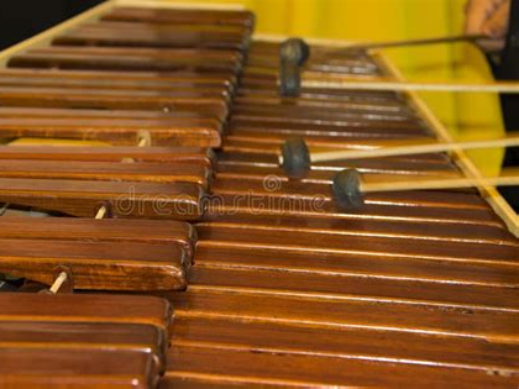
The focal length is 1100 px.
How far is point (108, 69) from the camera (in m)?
1.155
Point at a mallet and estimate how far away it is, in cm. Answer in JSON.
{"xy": [410, 42], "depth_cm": 129.5}
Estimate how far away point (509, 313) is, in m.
0.817
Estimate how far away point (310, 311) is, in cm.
81.1
